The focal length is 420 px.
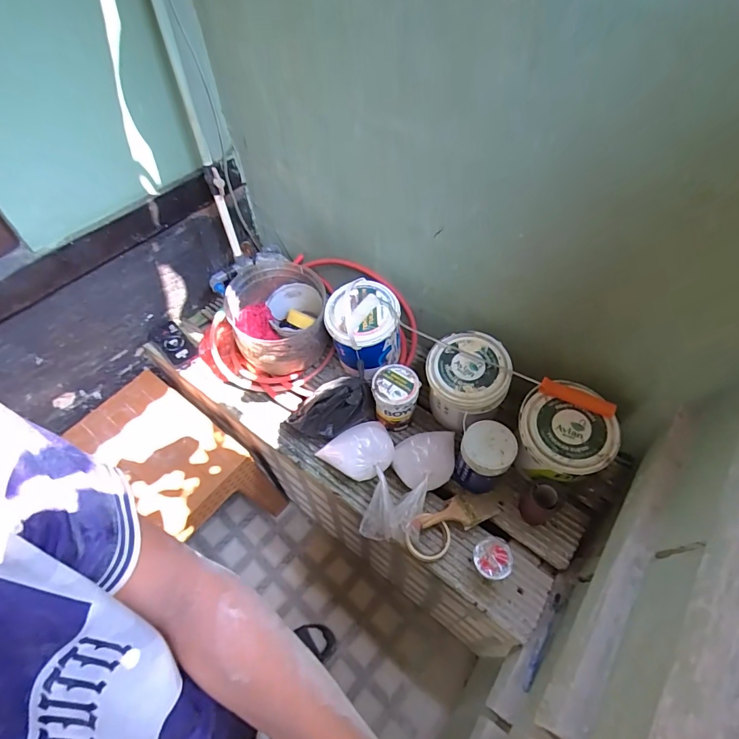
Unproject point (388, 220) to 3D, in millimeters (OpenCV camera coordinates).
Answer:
(50, -395, 1112)

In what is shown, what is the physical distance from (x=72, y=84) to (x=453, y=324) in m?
0.962

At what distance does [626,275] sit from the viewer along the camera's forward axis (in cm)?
74.3

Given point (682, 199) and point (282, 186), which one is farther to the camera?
point (282, 186)

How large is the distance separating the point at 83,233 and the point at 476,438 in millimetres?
931

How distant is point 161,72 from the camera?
0.929 m

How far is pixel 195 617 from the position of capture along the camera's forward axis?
0.331 m

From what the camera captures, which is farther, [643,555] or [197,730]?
[643,555]

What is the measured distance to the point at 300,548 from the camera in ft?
4.630

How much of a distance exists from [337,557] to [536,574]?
720 mm

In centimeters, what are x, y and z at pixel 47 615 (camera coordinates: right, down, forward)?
(-17.8, 13.6, 23.1)

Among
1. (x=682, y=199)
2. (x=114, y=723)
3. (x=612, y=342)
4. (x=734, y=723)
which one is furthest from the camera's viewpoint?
(x=612, y=342)

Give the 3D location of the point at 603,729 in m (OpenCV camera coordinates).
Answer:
(0.280, 0.430, 0.498)

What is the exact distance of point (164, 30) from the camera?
93.2cm

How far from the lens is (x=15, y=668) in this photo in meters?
0.224

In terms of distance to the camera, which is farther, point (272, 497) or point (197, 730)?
point (272, 497)

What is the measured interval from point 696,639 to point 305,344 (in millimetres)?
847

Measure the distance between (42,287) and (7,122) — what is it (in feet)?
1.254

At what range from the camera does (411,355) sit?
3.805ft

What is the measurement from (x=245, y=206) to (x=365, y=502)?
35.12 inches

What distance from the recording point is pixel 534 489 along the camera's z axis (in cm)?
87.8

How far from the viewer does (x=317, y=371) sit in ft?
3.810

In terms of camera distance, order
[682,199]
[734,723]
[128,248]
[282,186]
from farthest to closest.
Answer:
[282,186]
[128,248]
[682,199]
[734,723]
